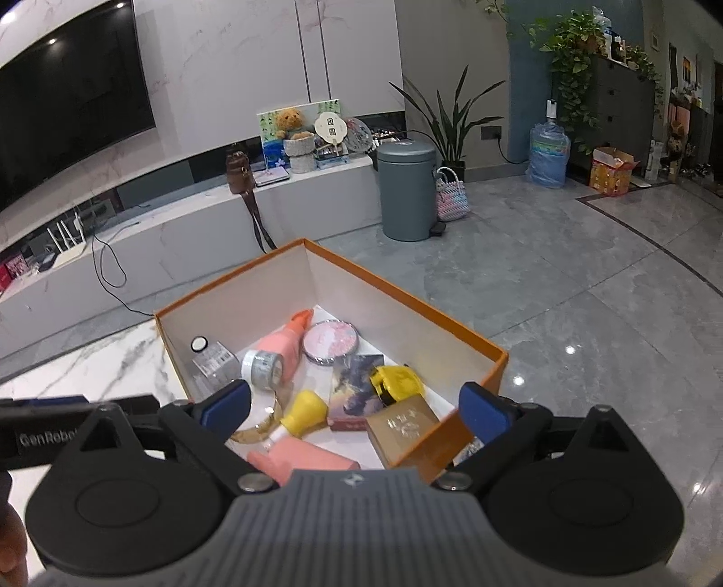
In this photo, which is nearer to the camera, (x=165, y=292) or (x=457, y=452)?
(x=457, y=452)

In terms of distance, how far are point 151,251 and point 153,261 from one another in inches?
1.86

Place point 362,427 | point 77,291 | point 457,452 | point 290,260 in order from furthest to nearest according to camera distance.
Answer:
1. point 77,291
2. point 290,260
3. point 362,427
4. point 457,452

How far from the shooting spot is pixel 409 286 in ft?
3.87

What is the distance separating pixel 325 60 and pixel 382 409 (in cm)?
154.9

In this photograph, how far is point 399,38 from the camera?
4.207ft

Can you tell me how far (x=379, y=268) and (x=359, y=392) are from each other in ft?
3.21

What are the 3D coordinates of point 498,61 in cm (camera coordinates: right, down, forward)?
(83.2, -142.9, 148.4)

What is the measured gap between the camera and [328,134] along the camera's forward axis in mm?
1392

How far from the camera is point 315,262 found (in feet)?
1.42

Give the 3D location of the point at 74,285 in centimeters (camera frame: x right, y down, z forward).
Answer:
(-127.8, -8.5, 113.7)

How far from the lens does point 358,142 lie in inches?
57.83

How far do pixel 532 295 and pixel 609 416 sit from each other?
1.14 m

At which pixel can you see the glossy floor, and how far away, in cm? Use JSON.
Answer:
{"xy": [570, 349], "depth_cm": 86.7}

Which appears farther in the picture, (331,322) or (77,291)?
(77,291)

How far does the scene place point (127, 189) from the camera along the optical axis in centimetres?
127.4

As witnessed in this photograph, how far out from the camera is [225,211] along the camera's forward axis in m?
1.28

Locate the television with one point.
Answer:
(68, 113)

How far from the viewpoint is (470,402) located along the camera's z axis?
11.3 cm
